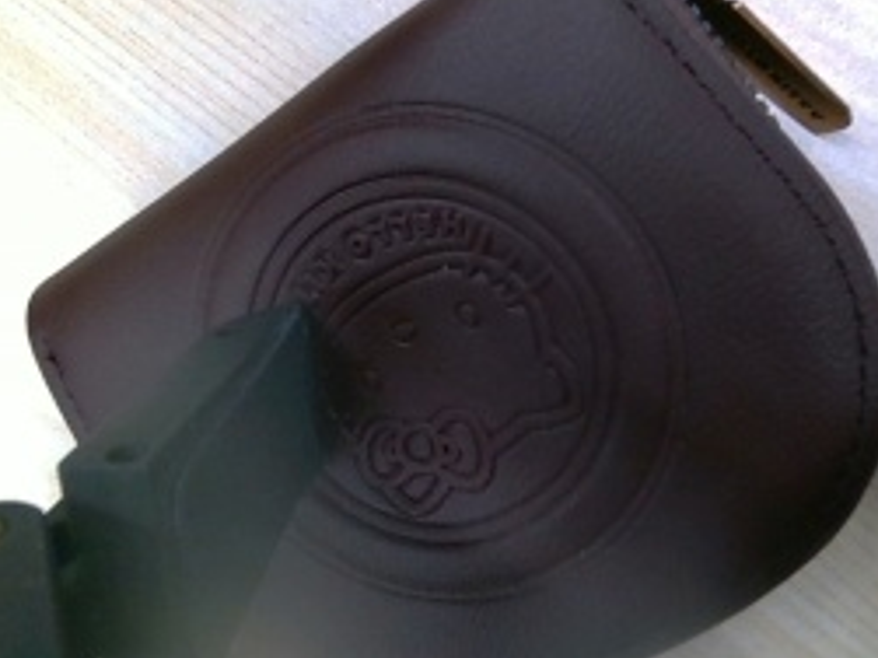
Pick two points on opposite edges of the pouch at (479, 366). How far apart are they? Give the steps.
Physical size ~ 8.5 cm
Endpoints: (287, 105), (679, 637)
Size in pixels = sqrt((679 - 287)**2 + (637 - 105)**2) = 661 px
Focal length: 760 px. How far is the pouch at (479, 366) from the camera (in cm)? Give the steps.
Depth = focal length * physical size / size in pixels = 760 * 8.5 / 661 = 9.8 cm
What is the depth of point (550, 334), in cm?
9.3
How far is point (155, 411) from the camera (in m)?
0.07
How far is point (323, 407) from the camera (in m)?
0.10
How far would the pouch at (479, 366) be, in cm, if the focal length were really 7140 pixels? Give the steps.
Depth = focal length * physical size / size in pixels = 7140 * 8.5 / 661 = 91.8 cm
